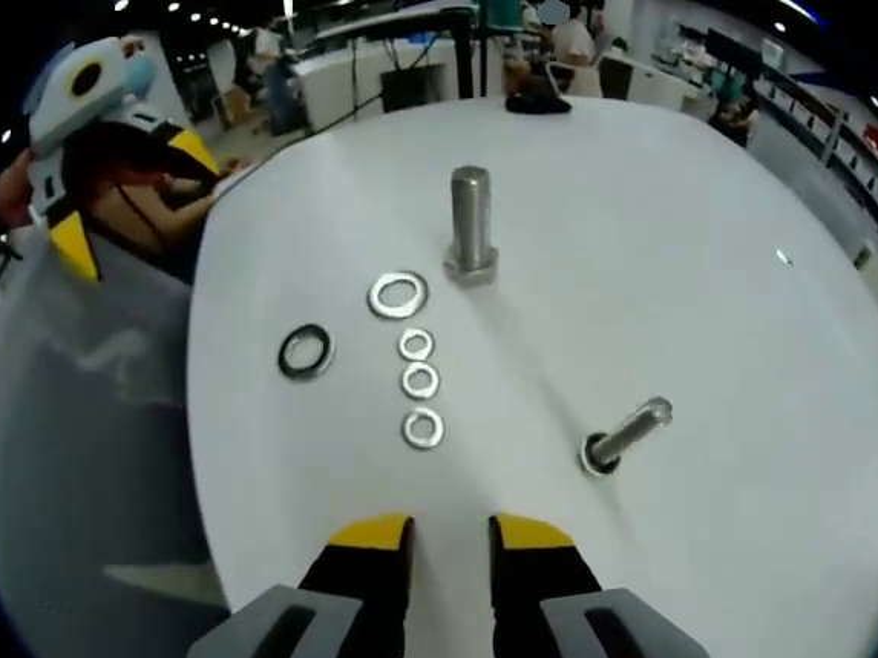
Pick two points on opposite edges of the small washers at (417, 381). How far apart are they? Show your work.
Physical size ≈ 1.9 cm
Endpoints: (400, 381), (439, 381)
Size in the image = 439 − 400 = 39 px
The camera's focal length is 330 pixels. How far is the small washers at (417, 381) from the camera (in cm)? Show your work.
Distance from the camera = focal length × physical size / size in the image = 330 × 1.9 / 39 = 16.1 cm
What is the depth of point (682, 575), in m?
0.099
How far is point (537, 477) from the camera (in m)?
0.132
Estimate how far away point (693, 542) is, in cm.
10.5
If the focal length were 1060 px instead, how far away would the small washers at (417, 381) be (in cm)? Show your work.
Distance from the camera = focal length × physical size / size in the image = 1060 × 1.9 / 39 = 51.6 cm
